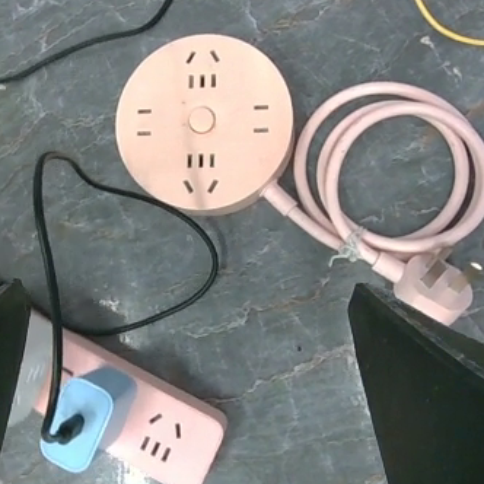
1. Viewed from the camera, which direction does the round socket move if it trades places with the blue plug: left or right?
Left
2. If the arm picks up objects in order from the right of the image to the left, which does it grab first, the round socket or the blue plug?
The round socket
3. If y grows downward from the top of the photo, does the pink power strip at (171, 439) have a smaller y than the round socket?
No
